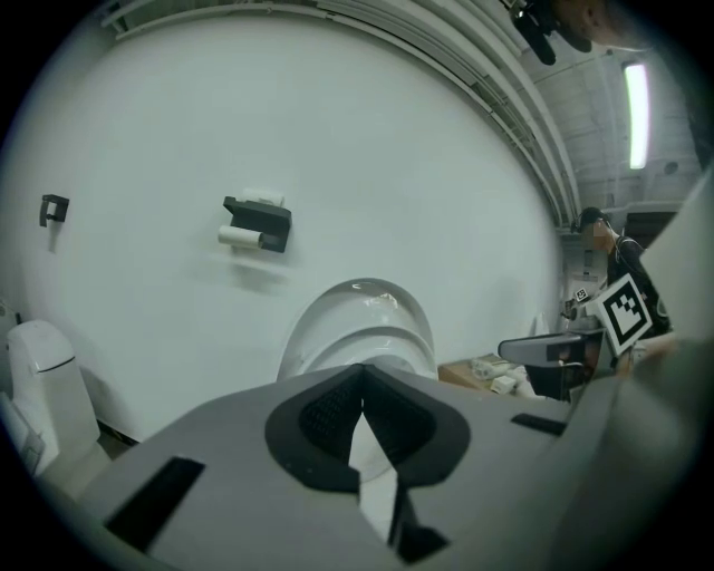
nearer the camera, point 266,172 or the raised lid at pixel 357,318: raised lid at pixel 357,318
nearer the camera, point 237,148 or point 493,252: point 237,148
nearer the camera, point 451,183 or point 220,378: point 220,378
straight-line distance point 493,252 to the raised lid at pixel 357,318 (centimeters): 96.4
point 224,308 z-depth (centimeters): 40.5
